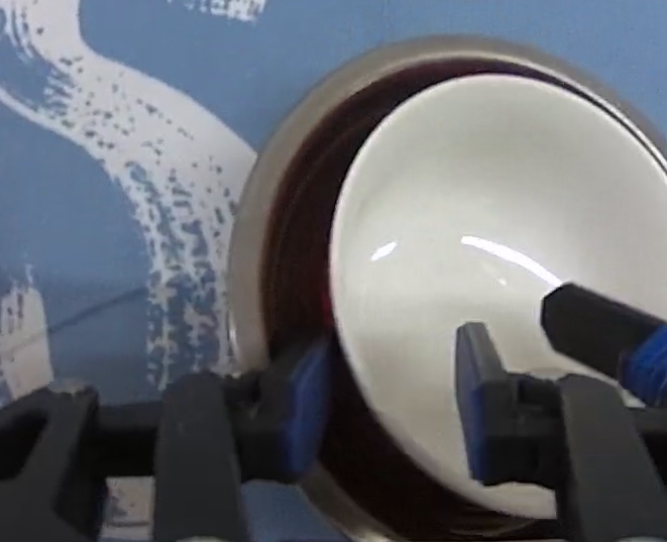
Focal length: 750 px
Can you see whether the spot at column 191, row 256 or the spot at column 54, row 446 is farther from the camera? spot at column 191, row 256
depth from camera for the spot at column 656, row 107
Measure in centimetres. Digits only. 27.3
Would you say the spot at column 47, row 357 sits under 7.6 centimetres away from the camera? No
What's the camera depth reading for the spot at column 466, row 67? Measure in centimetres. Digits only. 18.4
